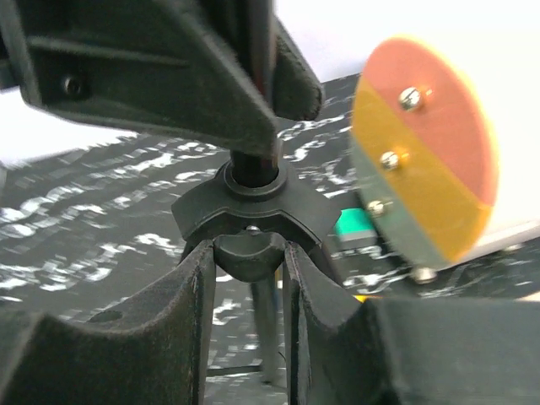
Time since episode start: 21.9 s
**Depth-wise, how much farther is the spot at [66, 232] than the point at [250, 253]? A rough figure will do. Reply in plain English.**
Depth difference is 0.38 m.

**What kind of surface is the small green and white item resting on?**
It is on a dark surface with white marble-like veins.

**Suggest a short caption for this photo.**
Gripper at a black stand-like object

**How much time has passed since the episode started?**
21.9 s

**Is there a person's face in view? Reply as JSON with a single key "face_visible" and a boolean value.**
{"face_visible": false}

**i need the depth for the spot at [472, 217]
A rough figure will do. Reply in plain English.**
The spot at [472, 217] sits about 0.30 m away.

